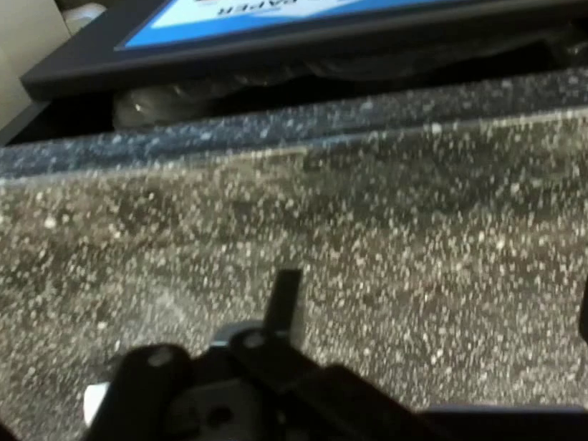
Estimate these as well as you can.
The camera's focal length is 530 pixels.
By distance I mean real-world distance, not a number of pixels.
distance from point x=394, y=286 to point x=287, y=15 = 0.24 m
point x=484, y=37 camera range = 0.35 m
estimated 3D distance, point x=484, y=37 to point x=69, y=434 = 0.40 m
camera depth of point x=229, y=273 = 0.26 m
point x=204, y=128 distance from viewpoint = 0.24 m
point x=394, y=286 depth estimate = 0.25 m
point x=69, y=434 distance from viewpoint = 0.38 m
est. distance point x=229, y=273 to point x=204, y=128 = 0.07 m
